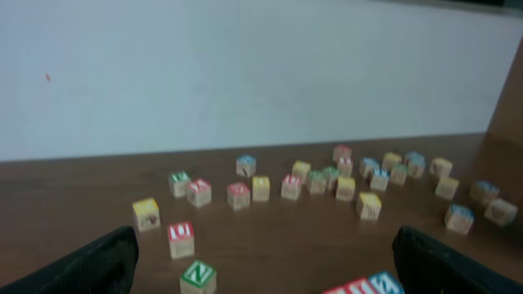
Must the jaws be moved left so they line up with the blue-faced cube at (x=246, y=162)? yes
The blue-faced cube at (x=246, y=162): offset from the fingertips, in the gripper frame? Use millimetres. left 35 millimetres, down 188 millimetres, forward 394 millimetres
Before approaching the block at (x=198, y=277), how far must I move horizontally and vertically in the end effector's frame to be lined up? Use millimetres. left 69 millimetres, down 178 millimetres
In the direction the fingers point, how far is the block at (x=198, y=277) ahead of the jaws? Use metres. approximately 0.122 metres
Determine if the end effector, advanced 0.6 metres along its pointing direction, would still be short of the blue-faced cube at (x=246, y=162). no
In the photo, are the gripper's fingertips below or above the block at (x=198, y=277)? above
